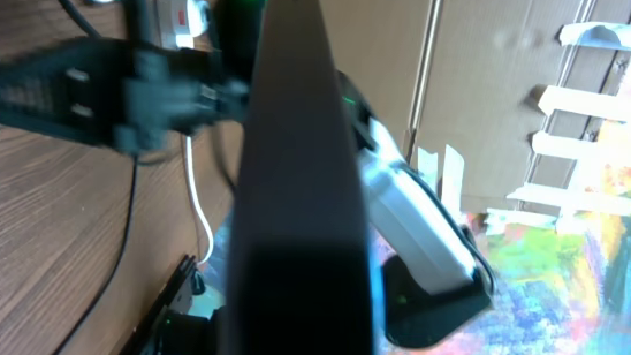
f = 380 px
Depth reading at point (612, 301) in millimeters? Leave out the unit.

1085

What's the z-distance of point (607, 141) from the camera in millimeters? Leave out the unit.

897

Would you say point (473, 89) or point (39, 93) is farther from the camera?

point (473, 89)

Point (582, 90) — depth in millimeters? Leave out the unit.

853

